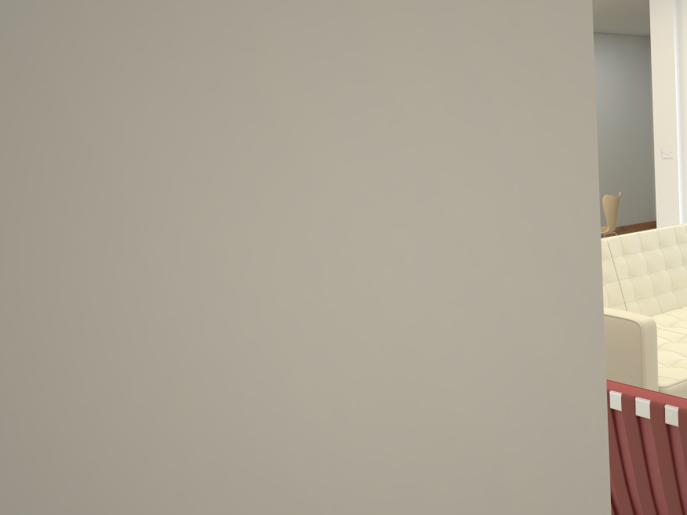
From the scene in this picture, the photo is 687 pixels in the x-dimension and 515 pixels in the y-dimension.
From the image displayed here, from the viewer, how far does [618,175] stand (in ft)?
36.2

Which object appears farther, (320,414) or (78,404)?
(320,414)

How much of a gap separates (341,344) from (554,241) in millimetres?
195

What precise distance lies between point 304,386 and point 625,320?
2.82m

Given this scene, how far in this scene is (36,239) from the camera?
13.0 inches

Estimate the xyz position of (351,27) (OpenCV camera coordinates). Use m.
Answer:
(0.00, -0.14, 0.41)

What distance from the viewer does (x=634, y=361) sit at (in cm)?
295

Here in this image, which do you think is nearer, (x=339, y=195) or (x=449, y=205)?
(x=339, y=195)

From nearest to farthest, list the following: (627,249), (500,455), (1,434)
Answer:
(1,434) < (500,455) < (627,249)

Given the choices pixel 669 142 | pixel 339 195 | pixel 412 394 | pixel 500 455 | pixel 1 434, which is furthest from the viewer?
pixel 669 142

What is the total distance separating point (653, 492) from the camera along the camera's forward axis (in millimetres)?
1961

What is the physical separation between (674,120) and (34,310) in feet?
23.9

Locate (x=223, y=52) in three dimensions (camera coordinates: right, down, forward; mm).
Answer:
(-65, -111, 369)

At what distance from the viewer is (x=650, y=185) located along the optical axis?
453 inches

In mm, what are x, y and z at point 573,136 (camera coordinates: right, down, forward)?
(176, -93, 521)

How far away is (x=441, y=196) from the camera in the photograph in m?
0.46

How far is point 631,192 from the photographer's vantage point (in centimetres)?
1126

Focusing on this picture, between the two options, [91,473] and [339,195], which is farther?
[339,195]

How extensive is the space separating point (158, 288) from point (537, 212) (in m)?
0.28

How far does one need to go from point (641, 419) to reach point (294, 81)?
1.80m

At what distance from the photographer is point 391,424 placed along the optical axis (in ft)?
1.48

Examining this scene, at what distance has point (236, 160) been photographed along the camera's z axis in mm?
380

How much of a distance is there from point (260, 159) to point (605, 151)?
11.4 meters
